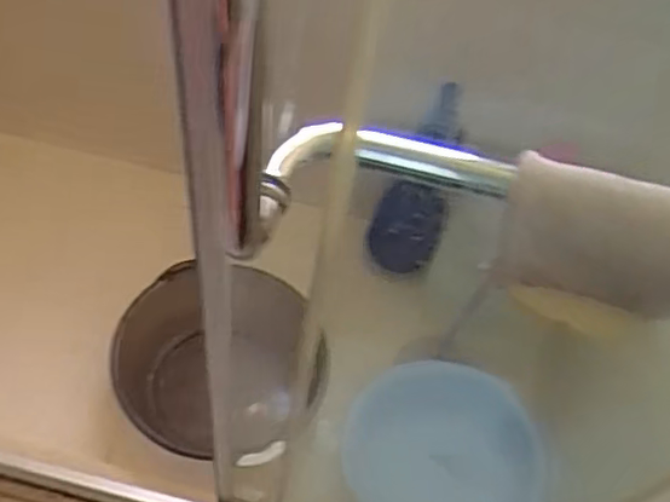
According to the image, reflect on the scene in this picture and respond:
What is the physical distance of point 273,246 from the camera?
129.2 cm

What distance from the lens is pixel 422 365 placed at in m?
1.383

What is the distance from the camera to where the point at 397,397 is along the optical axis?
138.9 centimetres

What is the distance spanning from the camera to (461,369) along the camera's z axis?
4.451ft

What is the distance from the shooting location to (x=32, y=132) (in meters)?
1.680

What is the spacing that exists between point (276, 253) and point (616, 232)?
34.42 inches

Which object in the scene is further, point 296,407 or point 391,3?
point 296,407

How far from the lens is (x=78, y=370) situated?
4.792 feet

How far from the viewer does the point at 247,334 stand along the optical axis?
138.5 centimetres

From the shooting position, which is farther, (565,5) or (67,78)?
(67,78)

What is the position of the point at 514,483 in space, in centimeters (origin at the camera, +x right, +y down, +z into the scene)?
(30.5, 39.7, 126.1)

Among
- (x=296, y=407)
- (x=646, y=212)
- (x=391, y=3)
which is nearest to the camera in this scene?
(x=646, y=212)

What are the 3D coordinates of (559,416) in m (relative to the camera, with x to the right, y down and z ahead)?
(0.374, 0.278, 1.252)

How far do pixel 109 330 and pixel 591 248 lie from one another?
118.2 cm

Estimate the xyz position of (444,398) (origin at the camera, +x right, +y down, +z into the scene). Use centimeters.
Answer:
(19.9, 27.1, 135.4)

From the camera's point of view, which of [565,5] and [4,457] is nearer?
[565,5]

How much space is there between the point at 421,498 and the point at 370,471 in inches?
4.25

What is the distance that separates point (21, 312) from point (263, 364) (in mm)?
600

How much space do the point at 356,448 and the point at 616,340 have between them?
0.502 metres

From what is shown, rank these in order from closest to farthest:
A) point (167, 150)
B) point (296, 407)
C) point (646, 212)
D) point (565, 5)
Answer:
point (646, 212), point (565, 5), point (296, 407), point (167, 150)

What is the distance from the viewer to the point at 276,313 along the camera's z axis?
1.376 meters

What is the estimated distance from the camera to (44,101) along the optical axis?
1.596 meters

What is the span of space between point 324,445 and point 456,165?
3.195 feet
